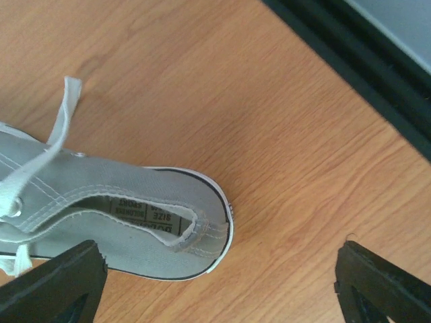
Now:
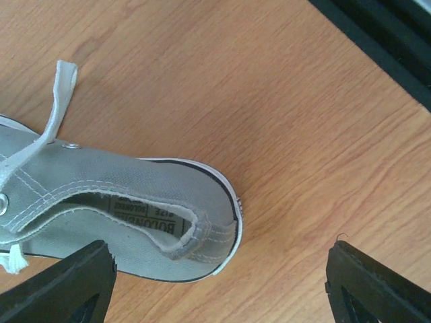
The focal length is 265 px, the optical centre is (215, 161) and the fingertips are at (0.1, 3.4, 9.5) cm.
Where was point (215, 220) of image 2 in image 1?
[211, 219]
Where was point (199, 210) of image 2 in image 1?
[198, 210]
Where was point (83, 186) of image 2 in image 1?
[93, 190]
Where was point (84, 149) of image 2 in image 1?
[92, 158]
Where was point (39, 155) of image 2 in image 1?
[52, 163]
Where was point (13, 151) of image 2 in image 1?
[26, 158]
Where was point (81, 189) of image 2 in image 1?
[92, 193]
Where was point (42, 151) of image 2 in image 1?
[55, 159]
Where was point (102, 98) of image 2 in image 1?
[104, 111]
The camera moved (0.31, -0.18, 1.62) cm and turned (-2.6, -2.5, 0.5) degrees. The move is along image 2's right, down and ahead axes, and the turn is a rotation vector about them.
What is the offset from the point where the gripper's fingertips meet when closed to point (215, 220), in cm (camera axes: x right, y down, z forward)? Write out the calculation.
In image 1: (211, 219)
Lens distortion: small
With the camera's turn undone = (211, 219) rotated by (2.6, 2.5, -0.5) degrees = (223, 207)
Parallax in y = 207 − 220 = -13 px
Pixels from centre = 207 − 161 = 46 px
Depth = (focal length × move down − pixels from centre × move ahead) ÷ parallax = (265 × (-0.18) − 46 × 1.62) ÷ (-13) = (-47.7 − 74.52) ÷ (-13) = -122.22 ÷ (-13) = 9.4 cm
Right of the camera = (x − centre x) × depth ÷ focal length = (215 − 215) × 9.4 ÷ 265 = 0.0 cm
Down from the camera = (y − centre y) × depth ÷ focal length = (220 − 161) × 9.4 ÷ 265 = 2.1 cm
Offset = (right, down, depth) − fingertips = (0.0, 2.1, 9.4) − (0.1, 3.4, 9.5) = (-0.1, -1.3, -0.1) cm
Would the fingertips close on that exact spot? maybe
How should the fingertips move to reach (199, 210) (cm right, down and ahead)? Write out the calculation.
In image 1: (198, 210)
Lens distortion: small
With the camera's turn undone = (198, 210) rotated by (2.6, 2.5, -0.5) degrees = (210, 198)
Parallax in y = 198 − 210 = -12 px
Pixels from centre = 198 − 161 = 37 px
Depth = (focal length × move down − pixels from centre × move ahead) ÷ parallax = (265 × (-0.18) − 37 × 1.62) ÷ (-12) = (-47.7 − 59.94) ÷ (-12) = -107.64 ÷ (-12) = 9.0 cm
Right of the camera = (x − centre x) × depth ÷ focal length = (199 − 215) × 9.0 ÷ 265 = -0.5 cm
Down from the camera = (y − centre y) × depth ÷ focal length = (210 − 161) × 9.0 ÷ 265 = 1.7 cm
Offset = (right, down, depth) − fingertips = (-0.5, 1.7, 9.0) − (0.1, 3.4, 9.5) = (-0.6, -1.7, -0.5) cm
Would the fingertips close on that exact spot? maybe
